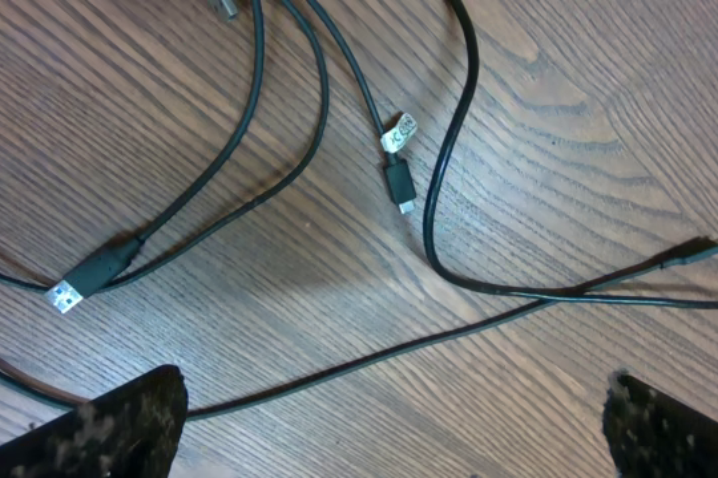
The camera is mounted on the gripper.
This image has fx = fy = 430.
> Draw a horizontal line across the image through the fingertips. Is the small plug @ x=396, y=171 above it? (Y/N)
Y.
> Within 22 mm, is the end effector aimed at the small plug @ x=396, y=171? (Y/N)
Y
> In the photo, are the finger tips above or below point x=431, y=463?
The finger tips appear above point x=431, y=463 in the photo.
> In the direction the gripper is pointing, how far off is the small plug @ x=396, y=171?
Measured along the approach axis, the fingertips are short of the small plug @ x=396, y=171 by 134 mm.
